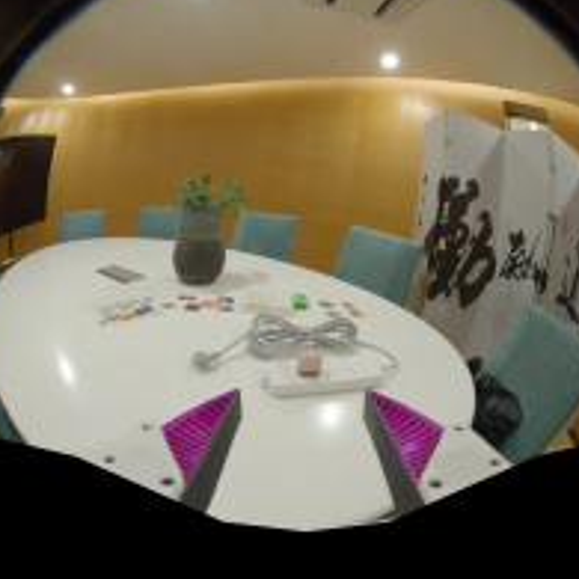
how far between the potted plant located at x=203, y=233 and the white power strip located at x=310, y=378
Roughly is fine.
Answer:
around 62 centimeters
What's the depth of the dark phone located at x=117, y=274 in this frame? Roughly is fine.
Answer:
around 91 centimeters
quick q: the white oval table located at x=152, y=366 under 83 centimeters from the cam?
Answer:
yes
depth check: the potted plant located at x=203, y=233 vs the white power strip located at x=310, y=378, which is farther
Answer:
the potted plant
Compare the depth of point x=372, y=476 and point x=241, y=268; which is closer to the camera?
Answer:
point x=372, y=476
